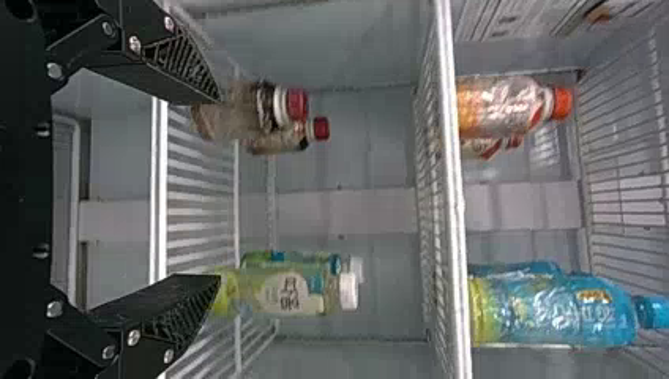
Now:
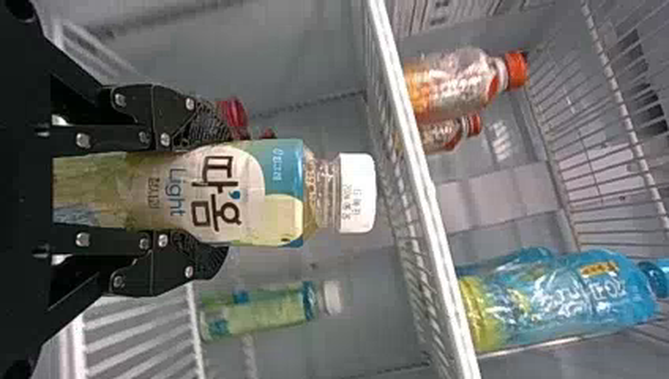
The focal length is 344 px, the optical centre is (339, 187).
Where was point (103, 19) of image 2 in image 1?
[201, 3]
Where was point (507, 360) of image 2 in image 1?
[499, 353]
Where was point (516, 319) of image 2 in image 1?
[512, 322]
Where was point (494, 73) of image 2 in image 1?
[540, 103]
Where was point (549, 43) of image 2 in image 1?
[609, 66]
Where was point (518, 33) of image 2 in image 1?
[578, 53]
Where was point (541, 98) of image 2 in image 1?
[588, 118]
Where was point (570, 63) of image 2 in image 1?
[624, 92]
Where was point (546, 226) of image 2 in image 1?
[565, 241]
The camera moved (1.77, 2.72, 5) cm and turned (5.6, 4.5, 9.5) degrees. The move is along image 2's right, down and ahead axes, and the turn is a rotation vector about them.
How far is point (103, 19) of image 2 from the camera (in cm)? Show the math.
Same point in image 1: (201, 3)
Lens distortion: small
With the camera's turn undone = (201, 3) rotated by (-5.6, -4.5, -9.5) degrees = (149, 65)
Shift in x = 149 - 103 = 46 px
Pixels from centre = 149 - 339 = -190 px
Depth = (focal length · move right - pixels from centre · move ahead) / shift = (344 · 1.77 - (-190) · 5) / 46 = (608.88 - (-950)) / 46 = 1558.88 / 46 = 33.9 cm
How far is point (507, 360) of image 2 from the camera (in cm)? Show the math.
Same point in image 1: (499, 353)
Lens distortion: small
With the camera's turn undone = (499, 353) rotated by (-5.6, -4.5, -9.5) degrees = (502, 362)
Shift in x = 502 - 507 = -5 px, too small to triangulate
Depth ≈ 49.3 cm
